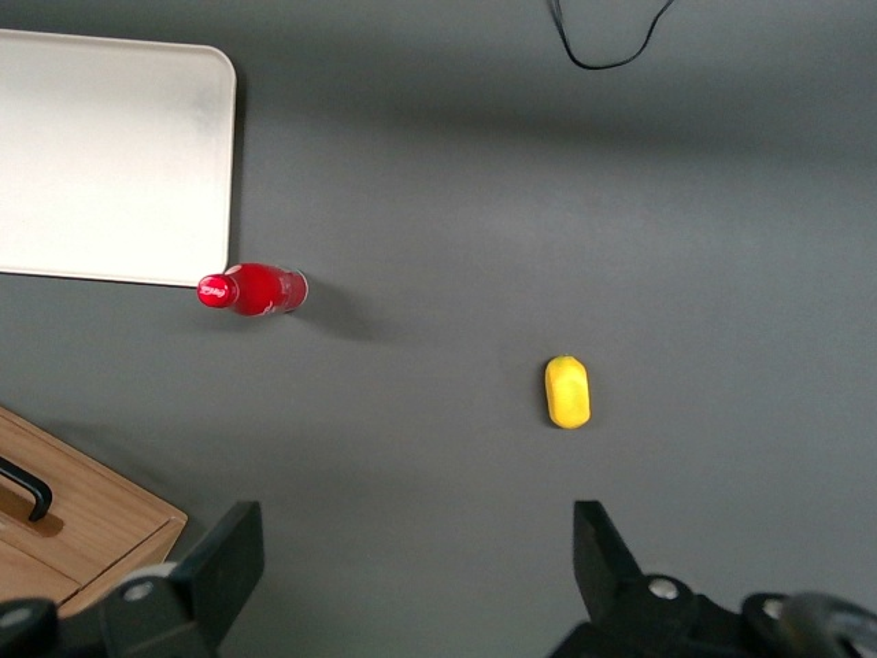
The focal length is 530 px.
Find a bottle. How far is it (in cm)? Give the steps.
Pixel: (254, 288)
Opposite edges: (252, 263), (252, 314)
Size in pixels = 314 - 263 = 51 px
True size ≈ 4.8 cm
Depth = focal length × true size / size in pixels = 530 × 4.8 / 51 = 49.9 cm
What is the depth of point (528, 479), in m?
0.63
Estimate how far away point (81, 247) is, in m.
0.61
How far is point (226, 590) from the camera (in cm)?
11.7
